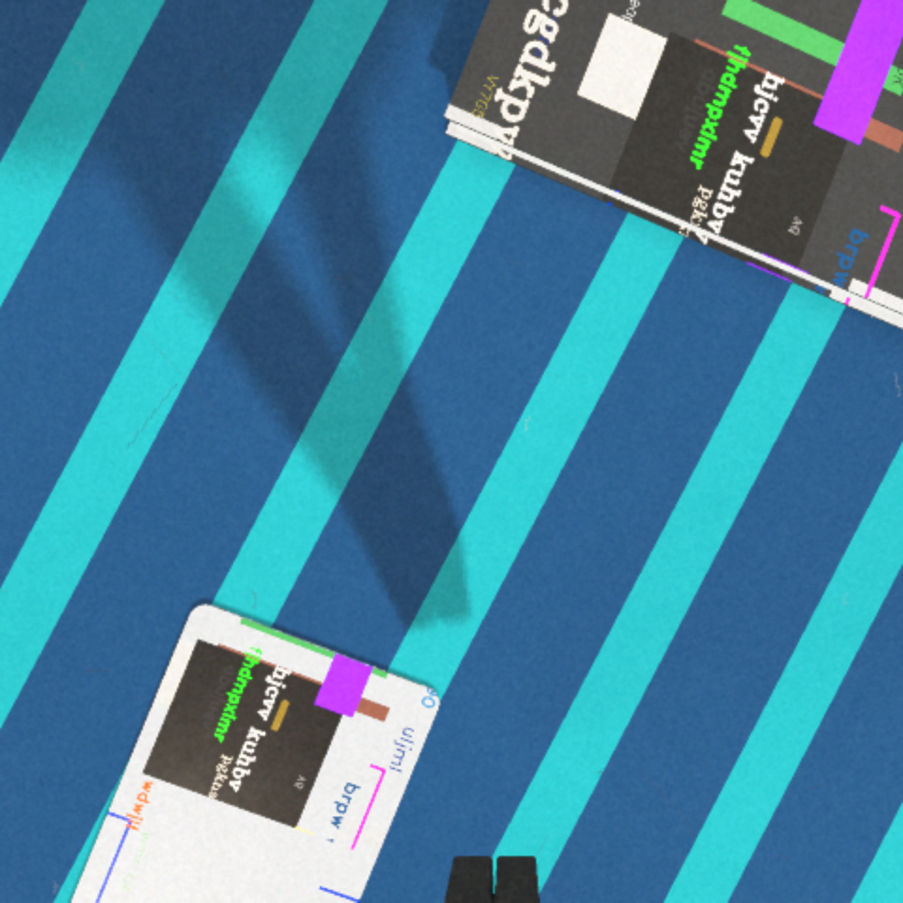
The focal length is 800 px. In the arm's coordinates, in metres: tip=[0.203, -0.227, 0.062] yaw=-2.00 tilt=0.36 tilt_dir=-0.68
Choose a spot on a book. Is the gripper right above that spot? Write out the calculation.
Book: at (858, 155)
Where the gripper would land: (491, 799)
Offset right in the picture ≈ 0.077 m
Offset up in the picture ≈ 0.133 m
Picture right, in the arm's axes = (cos(yaw), sin(yaw)) = (cos(-2.00), sin(-2.00)) = (-0.416, -0.909)
Picture up, in the arm's axes = (-sin(yaw), cos(yaw)) = (0.909, -0.416)
Move = offset right × picture right + offset up × picture up = 0.077 × (-0.416, -0.909) + 0.133 × (0.909, -0.416) = (0.089, -0.125) m
Goal = tip + move = (0.203, -0.227) + (0.089, -0.125) = (0.292, -0.352) m
Distance to move = √(0.089² + (-0.125)²) = 0.153 m
Lined up (within 0.02 m)? 0.153 ≥ 0.02, so no
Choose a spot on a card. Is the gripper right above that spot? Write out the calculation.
Card: at (258, 774)
Where the gripper would land: (491, 799)
Offset right in the picture ≈ -0.048 m
Offset up in the picture ≈ 0.009 m
Picture right, in the arm's axes = (cos(yaw), sin(yaw)) = (cos(-2.00), sin(-2.00)) = (-0.416, -0.909)
Picture up, in the arm's axes = (-sin(yaw), cos(yaw)) = (0.909, -0.416)
Move = offset right × picture right + offset up × picture up = -0.048 × (-0.416, -0.909) + 0.009 × (0.909, -0.416) = (0.028, 0.040) m
Goal = tip + move = (0.203, -0.227) + (0.028, 0.040) = (0.231, -0.187) m
Distance to move = √(0.028² + 0.040²) = 0.049 m
Lined up (within 0.02 m)? 0.049 ≥ 0.02, so no
